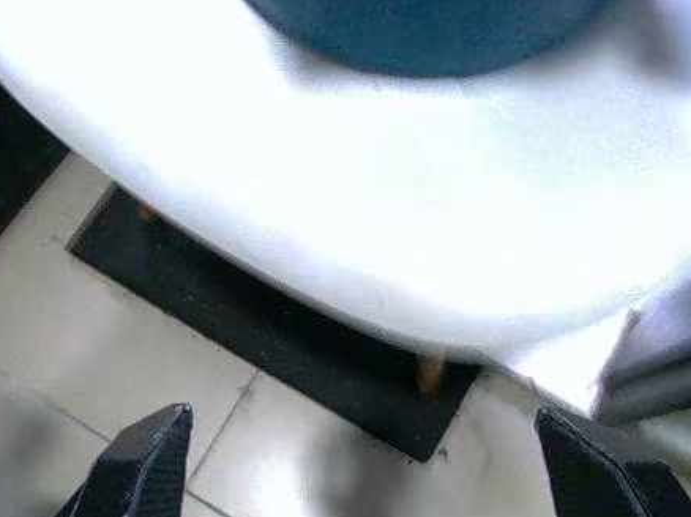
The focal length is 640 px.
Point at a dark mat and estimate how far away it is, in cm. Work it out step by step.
Location: (283, 344)
Endpoints: (79, 229), (453, 415)
Apparent span = √((453 − 79)² + (415 − 229)²) = 418 px
True span ≈ 42.9 cm
Distance = focal length × true span / apparent span = 640 × 42.9 / 418 = 65.7 cm
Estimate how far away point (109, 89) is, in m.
0.261
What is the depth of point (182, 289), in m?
0.659
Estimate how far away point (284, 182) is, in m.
0.247
